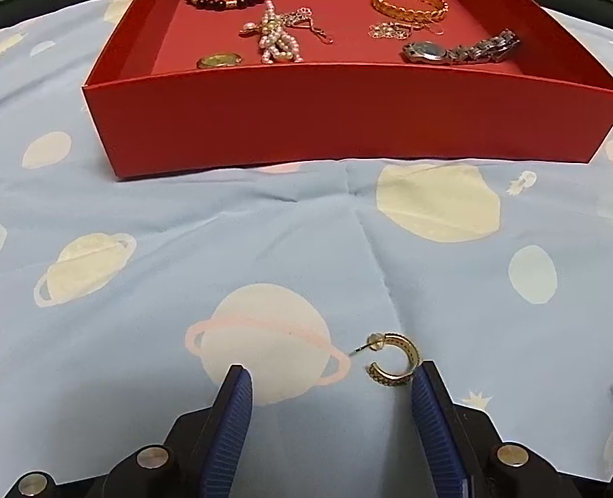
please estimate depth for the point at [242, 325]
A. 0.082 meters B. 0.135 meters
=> B
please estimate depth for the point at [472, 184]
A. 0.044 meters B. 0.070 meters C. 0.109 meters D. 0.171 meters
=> D
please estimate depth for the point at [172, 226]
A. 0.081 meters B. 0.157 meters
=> B
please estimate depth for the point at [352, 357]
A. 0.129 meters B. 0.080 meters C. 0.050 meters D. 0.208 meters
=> A
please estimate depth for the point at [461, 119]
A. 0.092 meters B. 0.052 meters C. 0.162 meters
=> C
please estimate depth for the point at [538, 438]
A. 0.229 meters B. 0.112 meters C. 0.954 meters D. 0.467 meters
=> B
